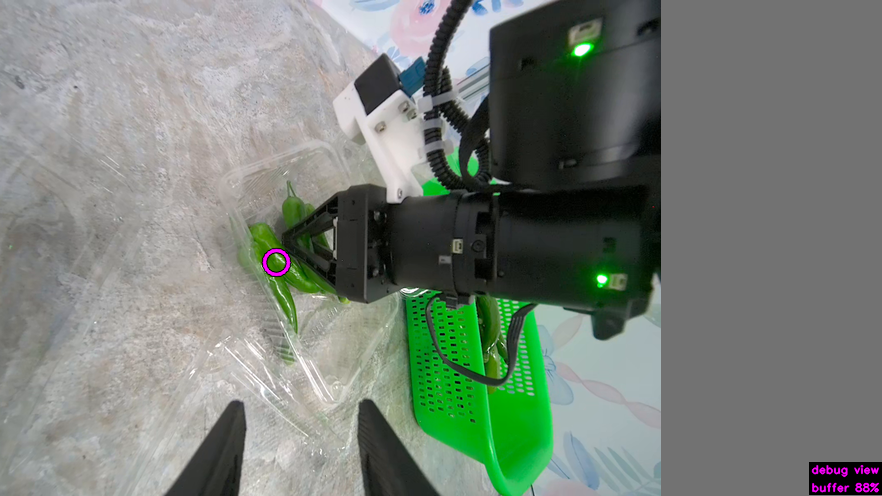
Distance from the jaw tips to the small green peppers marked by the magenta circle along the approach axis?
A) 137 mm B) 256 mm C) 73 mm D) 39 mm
A
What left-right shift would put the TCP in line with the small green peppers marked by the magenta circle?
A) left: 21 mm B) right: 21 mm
A
